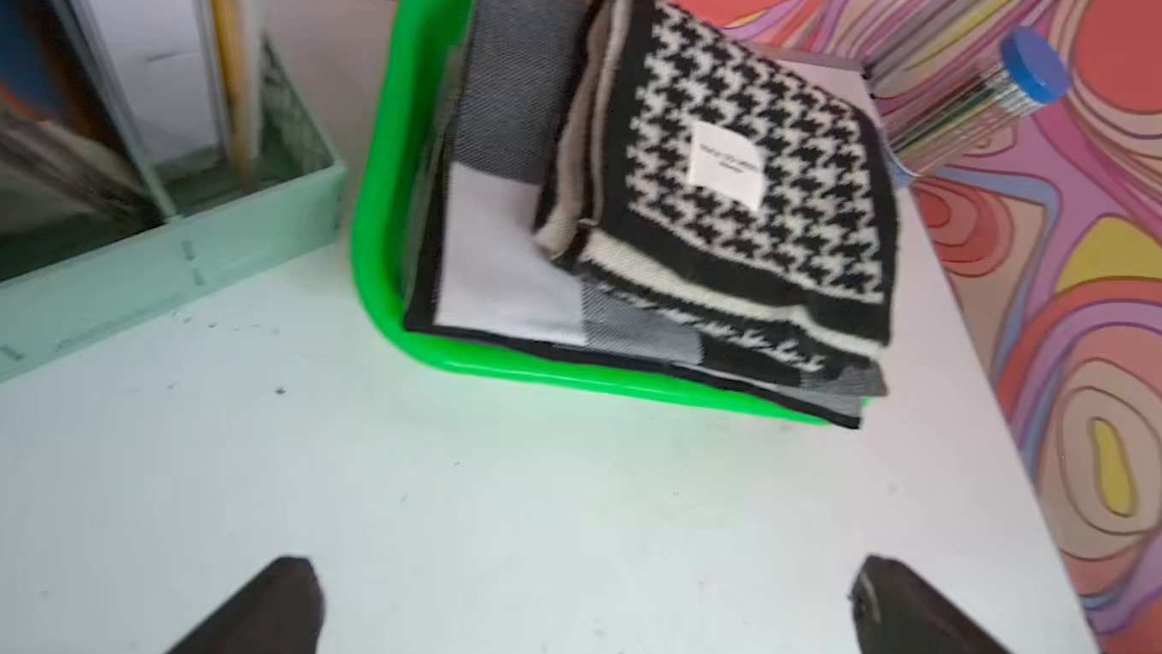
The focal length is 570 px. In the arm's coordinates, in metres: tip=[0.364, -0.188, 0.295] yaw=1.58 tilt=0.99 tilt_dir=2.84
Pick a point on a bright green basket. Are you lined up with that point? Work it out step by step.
Bright green basket: pixel (436, 5)
Where the gripper would land if it went straight down: (371, 576)
Offset right in the picture ≈ -0.021 m, ignoring height (the point only appears right of the landing spot because of the viewpoint)
Offset up in the picture ≈ 0.313 m
Picture right, in the arm's axes = (cos(yaw), sin(yaw)) = (cos(1.58), sin(1.58)) = (-0.009, 1.000)
Picture up, in the arm's axes = (-sin(yaw), cos(yaw)) = (-1.000, -0.009)
Move = offset right × picture right + offset up × picture up = -0.021 × (-0.009, 1.000) + 0.313 × (-1.000, -0.009) = (-0.313, -0.024) m
Target = tip + move = (0.364, -0.188) + (-0.313, -0.024) = (0.051, -0.212) m
Distance to move = √((-0.313)² + (-0.024)²) = 0.314 m
Lined up (within 0.02 m)? 0.314 ≥ 0.02, so no
